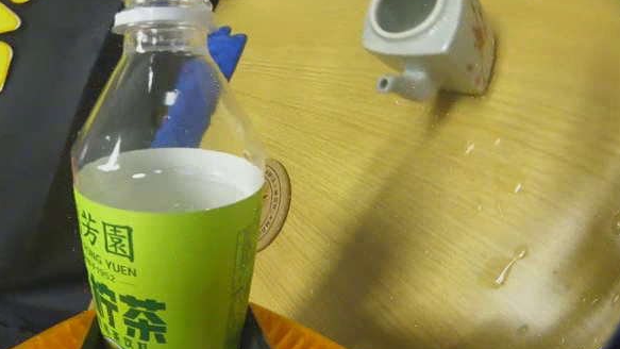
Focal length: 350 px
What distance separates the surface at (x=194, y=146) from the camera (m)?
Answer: The depth is 0.082 m.
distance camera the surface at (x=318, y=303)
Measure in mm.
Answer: It's roughly 237 mm from the lens.
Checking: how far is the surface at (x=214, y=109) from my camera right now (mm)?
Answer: Roughly 89 mm from the viewpoint.
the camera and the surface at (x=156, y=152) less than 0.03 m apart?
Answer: No
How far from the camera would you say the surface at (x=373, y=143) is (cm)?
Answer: Its depth is about 25.6 cm.
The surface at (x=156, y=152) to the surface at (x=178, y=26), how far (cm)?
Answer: ~4.4 cm
